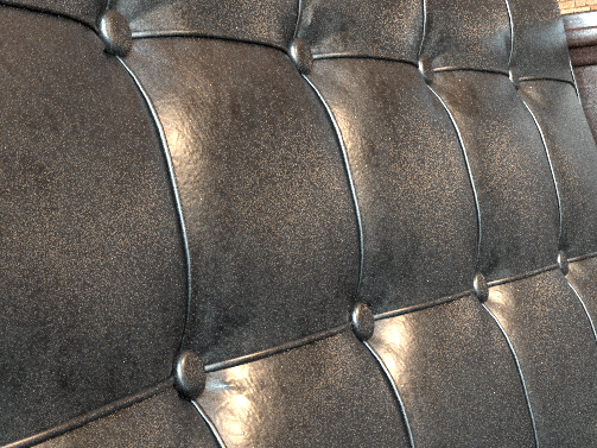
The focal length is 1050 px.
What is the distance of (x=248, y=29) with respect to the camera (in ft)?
2.00

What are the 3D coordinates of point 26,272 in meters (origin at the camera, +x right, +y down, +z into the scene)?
(-0.10, 0.02, 0.40)

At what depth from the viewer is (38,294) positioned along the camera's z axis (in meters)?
0.40

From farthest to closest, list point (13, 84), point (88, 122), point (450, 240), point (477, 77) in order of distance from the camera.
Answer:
point (477, 77), point (450, 240), point (88, 122), point (13, 84)

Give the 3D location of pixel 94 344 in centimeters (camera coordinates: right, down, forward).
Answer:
(-8, 5, 43)

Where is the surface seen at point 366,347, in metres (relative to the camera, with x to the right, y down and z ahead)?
(0.04, 0.08, 0.66)

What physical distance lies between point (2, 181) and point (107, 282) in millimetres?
71

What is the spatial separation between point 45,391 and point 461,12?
560 millimetres

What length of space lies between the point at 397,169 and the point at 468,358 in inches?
5.4

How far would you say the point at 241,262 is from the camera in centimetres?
54

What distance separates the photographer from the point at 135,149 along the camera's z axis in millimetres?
490

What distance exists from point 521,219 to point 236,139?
1.21 ft

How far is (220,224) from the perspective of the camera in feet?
1.76

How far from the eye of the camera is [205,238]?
0.53m

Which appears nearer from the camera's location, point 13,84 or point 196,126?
point 13,84

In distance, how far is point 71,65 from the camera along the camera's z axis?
46 centimetres

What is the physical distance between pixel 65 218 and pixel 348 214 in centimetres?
25

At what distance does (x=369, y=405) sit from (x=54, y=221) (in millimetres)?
262

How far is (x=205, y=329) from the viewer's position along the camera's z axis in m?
0.53

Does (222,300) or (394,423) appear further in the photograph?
(394,423)

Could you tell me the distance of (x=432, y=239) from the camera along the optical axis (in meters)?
0.72

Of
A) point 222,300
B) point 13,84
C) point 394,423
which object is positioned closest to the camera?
point 13,84
